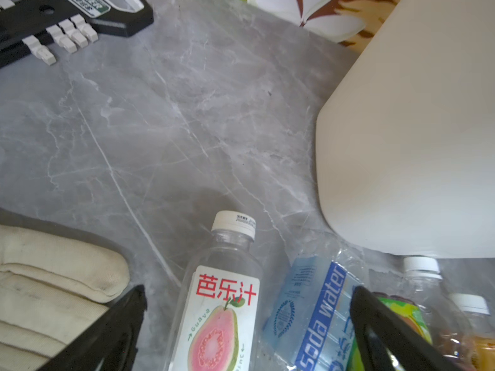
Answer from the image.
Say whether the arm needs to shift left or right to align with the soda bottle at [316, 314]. Right
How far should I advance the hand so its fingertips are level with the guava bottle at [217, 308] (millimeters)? Roughly 36 millimeters
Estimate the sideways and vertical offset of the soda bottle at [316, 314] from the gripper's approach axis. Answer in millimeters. Right by 53 millimeters, then down by 70 millimeters
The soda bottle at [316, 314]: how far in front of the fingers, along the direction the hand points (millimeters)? Roughly 39 millimeters
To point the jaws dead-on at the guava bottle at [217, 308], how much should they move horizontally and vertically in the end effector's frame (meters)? Left by 0.021 meters, then down by 0.059 meters
